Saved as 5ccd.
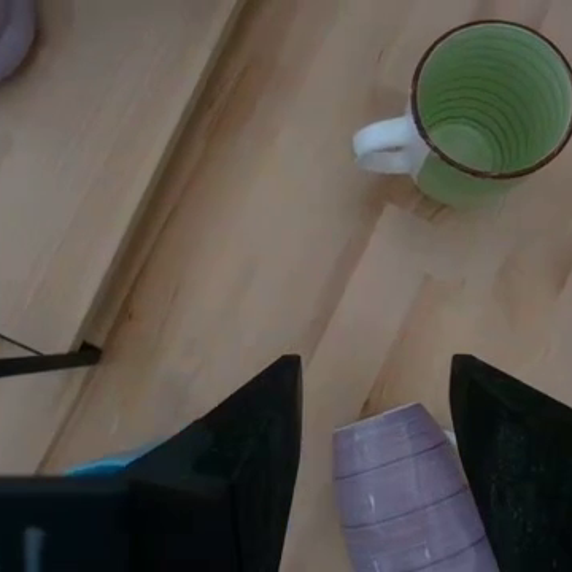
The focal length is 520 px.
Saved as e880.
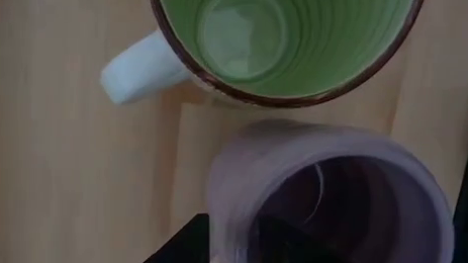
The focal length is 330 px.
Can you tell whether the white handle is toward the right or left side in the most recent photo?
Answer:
Left.
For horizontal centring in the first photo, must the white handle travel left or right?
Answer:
Left.
